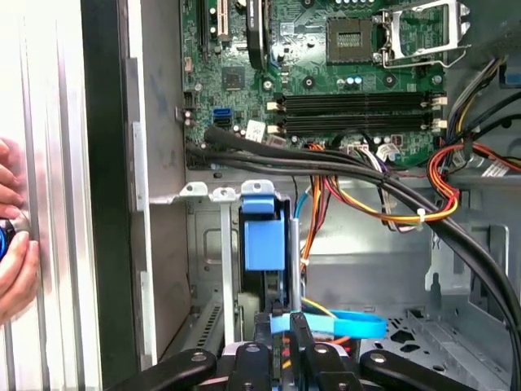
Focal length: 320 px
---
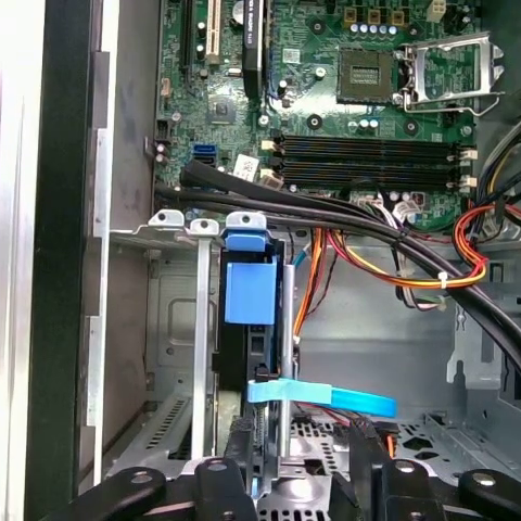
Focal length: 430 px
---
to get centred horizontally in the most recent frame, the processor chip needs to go left.
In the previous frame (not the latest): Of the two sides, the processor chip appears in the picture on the right.
